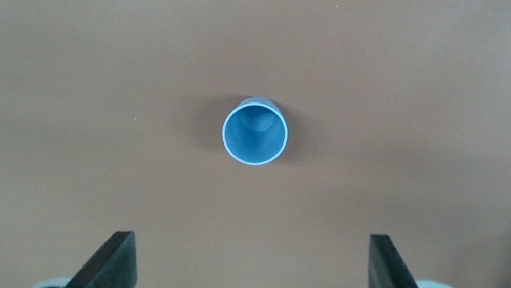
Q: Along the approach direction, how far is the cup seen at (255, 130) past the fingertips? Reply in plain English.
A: Estimated 42.1 cm.
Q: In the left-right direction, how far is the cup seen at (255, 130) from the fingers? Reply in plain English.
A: Best guess: 2.4 cm to the left.
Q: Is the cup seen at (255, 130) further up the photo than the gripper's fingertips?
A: Yes.
